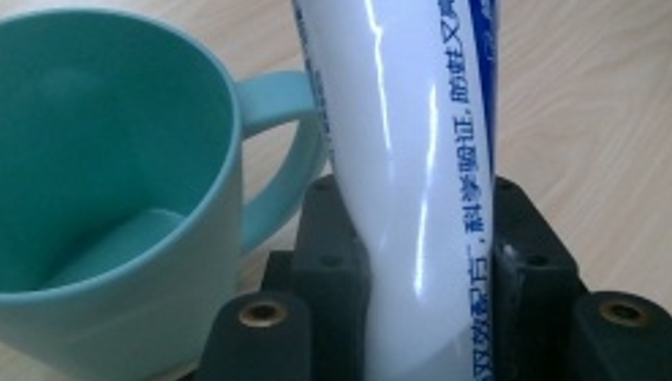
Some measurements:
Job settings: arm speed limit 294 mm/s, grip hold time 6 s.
Give me the range from the camera to the teal mug @ (47, 194). -> 0.199 metres
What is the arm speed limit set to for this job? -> The arm speed limit is set to 294 mm/s.
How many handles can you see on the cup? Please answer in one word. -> One
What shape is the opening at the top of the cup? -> The opening of the cup is round.
If you measured straight from the teal mug @ (47, 194) to the spot at (284, 1) with a ruler, what would you get? -> 0.176 metres
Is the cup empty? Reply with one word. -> Yes
